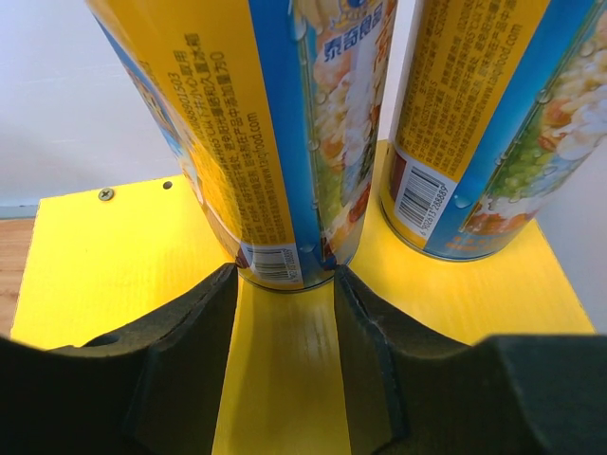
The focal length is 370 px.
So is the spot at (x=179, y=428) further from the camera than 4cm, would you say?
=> yes
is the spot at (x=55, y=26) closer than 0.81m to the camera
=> yes
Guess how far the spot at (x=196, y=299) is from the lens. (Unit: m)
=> 0.105m
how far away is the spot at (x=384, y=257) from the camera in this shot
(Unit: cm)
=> 16.3cm
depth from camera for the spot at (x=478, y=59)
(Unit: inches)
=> 3.2in
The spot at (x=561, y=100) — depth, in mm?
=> 79mm
